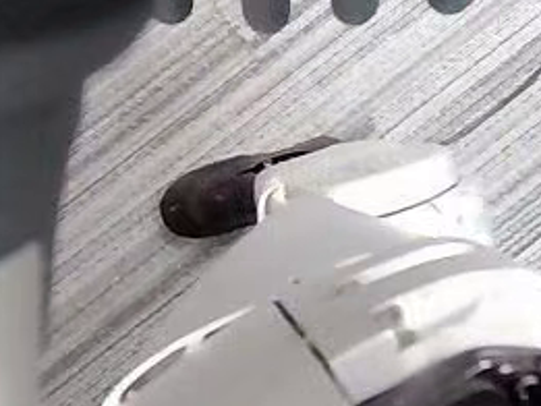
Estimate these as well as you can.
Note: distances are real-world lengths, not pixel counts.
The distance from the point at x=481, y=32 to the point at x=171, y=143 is 28.5 cm.
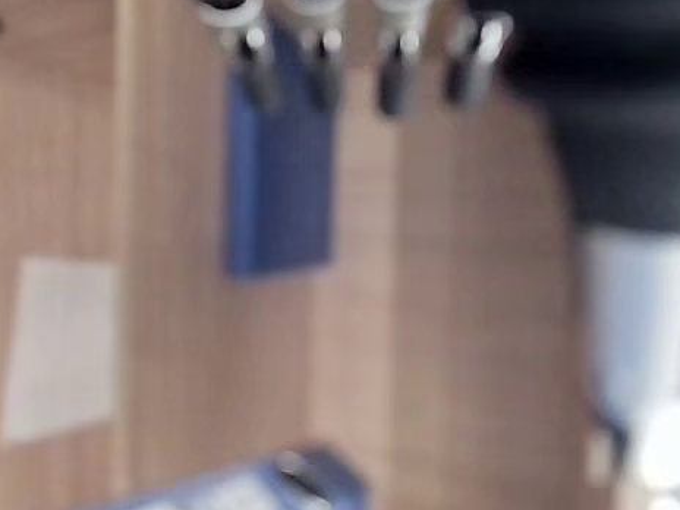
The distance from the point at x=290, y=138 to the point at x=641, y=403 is 46.9 cm.
